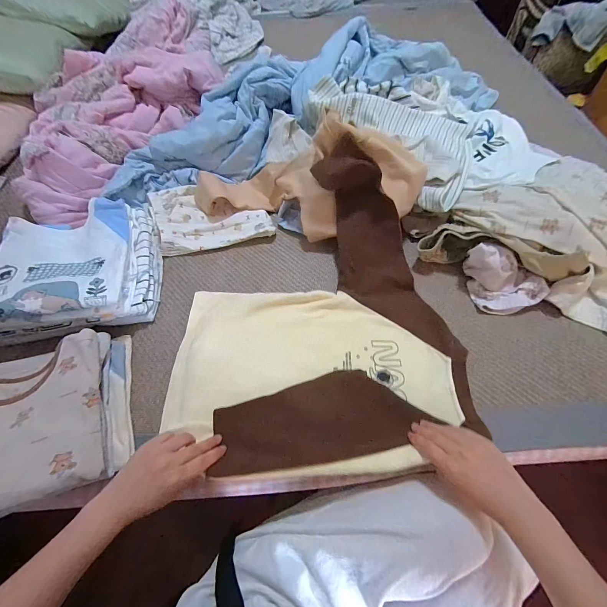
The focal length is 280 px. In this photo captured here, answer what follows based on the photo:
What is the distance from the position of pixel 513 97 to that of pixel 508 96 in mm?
18

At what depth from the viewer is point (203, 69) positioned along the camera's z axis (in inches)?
31.84

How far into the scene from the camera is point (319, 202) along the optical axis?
1.900 ft

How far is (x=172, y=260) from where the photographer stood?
608mm

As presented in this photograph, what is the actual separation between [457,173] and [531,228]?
17.8 cm

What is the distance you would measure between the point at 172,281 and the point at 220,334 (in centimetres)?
17.5

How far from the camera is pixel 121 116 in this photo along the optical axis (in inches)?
29.60

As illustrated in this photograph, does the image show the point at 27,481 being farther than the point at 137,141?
No

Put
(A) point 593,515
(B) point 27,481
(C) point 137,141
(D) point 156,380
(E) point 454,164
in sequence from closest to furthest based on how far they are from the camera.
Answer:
1. (B) point 27,481
2. (D) point 156,380
3. (E) point 454,164
4. (C) point 137,141
5. (A) point 593,515

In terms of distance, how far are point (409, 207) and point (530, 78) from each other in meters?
1.049

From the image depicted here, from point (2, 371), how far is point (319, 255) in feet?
1.878

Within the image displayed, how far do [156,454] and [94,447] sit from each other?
9.2 centimetres

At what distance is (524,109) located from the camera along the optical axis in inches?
42.19

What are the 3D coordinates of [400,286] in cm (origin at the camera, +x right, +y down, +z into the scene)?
(17.9, -3.2, 52.3)

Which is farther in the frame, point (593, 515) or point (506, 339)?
point (593, 515)

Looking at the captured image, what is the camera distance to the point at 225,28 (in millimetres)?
1176

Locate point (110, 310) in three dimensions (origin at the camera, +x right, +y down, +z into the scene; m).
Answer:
(-0.312, 0.012, 0.457)

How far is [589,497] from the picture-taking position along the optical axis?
965mm

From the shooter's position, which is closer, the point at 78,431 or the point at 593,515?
the point at 78,431

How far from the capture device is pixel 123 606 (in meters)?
0.649

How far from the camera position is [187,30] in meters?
1.021

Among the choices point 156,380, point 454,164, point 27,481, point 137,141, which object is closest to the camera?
point 27,481

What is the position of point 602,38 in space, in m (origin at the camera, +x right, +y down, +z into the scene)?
(1.762, -1.565, 1.668)
